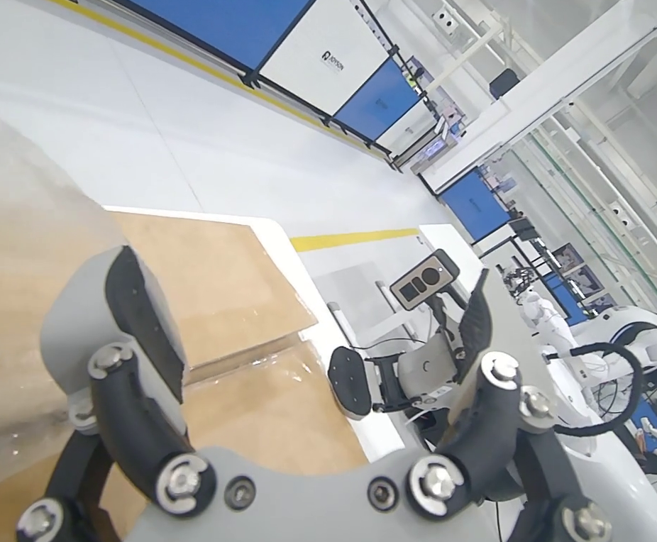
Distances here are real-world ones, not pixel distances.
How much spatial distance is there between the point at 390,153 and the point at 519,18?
13.751 feet

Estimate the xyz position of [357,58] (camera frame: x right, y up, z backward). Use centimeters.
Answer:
(30.8, 220.2, -338.2)

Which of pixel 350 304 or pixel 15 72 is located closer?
pixel 15 72

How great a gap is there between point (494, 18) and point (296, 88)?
5.924 m

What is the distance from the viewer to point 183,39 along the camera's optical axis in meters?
2.291

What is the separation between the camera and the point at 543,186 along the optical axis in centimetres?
720.9

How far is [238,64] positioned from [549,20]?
7.190 m

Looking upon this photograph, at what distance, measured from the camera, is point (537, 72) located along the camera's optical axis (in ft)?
20.029

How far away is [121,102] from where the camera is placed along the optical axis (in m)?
1.498

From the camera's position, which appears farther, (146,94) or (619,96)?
(619,96)

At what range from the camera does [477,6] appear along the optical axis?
6503 millimetres

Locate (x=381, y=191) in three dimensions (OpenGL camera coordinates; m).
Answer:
(0.696, 1.038, -4.431)

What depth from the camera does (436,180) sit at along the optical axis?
7.331m

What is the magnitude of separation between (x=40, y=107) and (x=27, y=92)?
76 mm

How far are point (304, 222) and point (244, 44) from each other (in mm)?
1568

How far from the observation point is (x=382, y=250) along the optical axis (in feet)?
10.658

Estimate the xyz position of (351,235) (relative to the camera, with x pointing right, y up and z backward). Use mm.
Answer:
(198, 298, -2867)

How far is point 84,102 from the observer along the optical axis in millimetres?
1312

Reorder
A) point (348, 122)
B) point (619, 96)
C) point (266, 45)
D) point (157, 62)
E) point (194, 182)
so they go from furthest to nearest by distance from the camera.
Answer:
point (619, 96)
point (348, 122)
point (266, 45)
point (157, 62)
point (194, 182)

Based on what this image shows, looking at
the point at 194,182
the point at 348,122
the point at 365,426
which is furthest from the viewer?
the point at 348,122

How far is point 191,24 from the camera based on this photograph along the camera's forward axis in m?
2.167

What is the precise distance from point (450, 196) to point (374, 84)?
416.7cm
